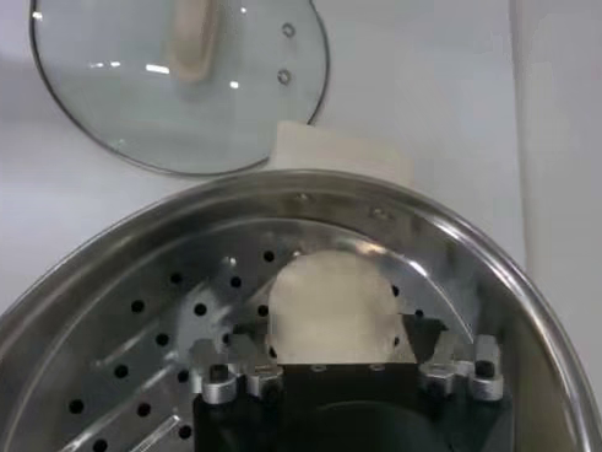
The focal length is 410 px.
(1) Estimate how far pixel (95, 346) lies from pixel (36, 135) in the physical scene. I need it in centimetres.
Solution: 25.0 cm
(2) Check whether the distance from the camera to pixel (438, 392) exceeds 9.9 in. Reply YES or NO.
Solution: NO
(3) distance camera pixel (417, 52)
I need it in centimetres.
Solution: That's 48.7 cm.
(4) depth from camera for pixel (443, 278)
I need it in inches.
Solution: 10.0 in, roughly.
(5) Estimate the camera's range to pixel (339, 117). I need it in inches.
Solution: The camera is 17.4 in from pixel (339, 117).
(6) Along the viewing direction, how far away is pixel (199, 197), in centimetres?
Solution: Roughly 21.2 cm.
